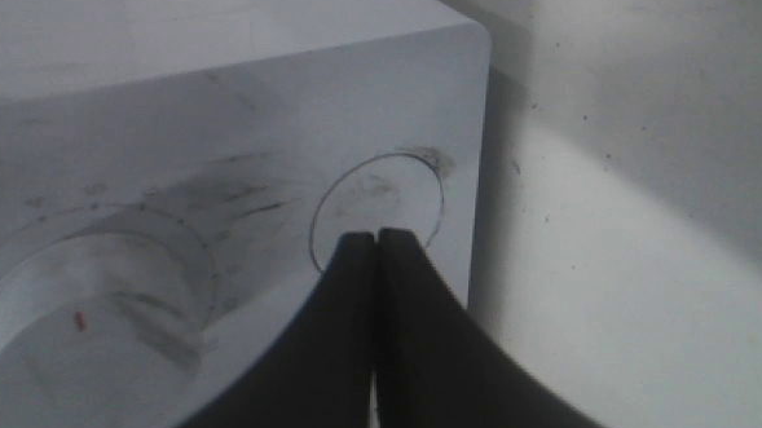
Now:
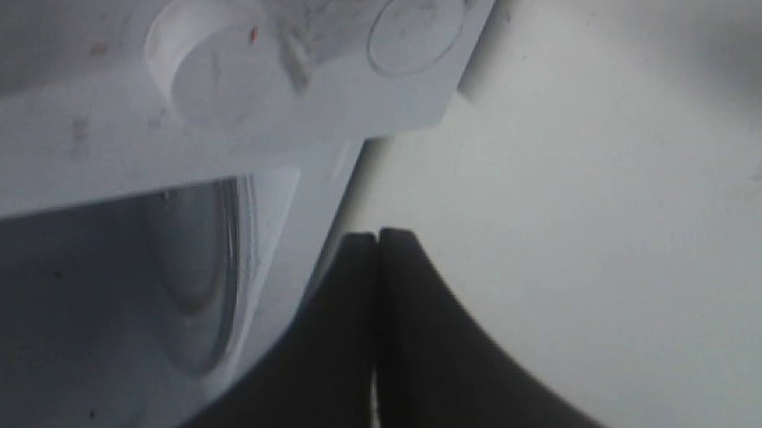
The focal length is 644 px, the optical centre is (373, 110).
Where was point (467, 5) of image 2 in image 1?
[441, 175]
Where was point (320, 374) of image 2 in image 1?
on the gripper
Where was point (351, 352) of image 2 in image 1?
on the gripper
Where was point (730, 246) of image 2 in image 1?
out of view
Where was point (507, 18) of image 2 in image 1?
[516, 169]
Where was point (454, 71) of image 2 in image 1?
[458, 252]
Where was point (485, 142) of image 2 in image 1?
[534, 330]
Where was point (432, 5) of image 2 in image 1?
[390, 187]
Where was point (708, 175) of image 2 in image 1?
out of view
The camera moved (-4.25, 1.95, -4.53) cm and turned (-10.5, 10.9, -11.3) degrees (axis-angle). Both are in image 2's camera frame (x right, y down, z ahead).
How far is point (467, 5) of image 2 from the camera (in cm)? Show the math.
Match in image 1: (441, 175)
Lens distortion: small
With the camera's turn undone = (441, 175) rotated by (10.5, -10.9, 11.3) degrees = (316, 57)
Parallax in x = 316 - 467 = -151 px
Pixels from centre = 316 - 373 = -57 px
Depth = (focal length · move right - pixels from centre · move ahead) / parallax = (644 · (-4.25) - (-57) · (-4.53)) / (-151) = (-2737 - 258.21) / (-151) = -2995.21 / (-151) = 19.8 cm
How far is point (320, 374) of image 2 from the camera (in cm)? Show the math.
Match in image 1: it moves with the camera, so can't triangulate
Depth by eye ≈ 7.3 cm
